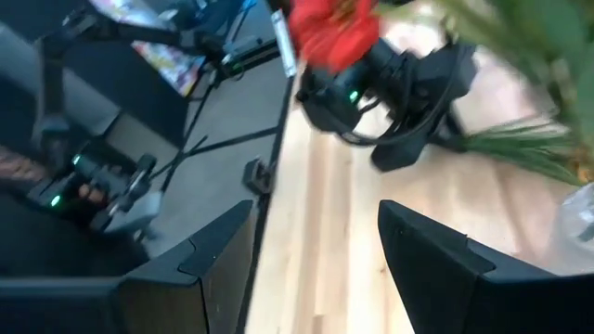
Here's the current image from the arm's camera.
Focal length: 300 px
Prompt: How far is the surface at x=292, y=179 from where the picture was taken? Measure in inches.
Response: 20.1 inches

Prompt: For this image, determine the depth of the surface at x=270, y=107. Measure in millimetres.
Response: 2278 millimetres

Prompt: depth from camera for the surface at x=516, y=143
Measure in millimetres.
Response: 356 millimetres

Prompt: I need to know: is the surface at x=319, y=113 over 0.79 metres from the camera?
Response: nope

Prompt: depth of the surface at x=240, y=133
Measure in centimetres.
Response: 227.8 centimetres

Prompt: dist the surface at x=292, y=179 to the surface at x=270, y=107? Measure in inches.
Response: 72.3 inches

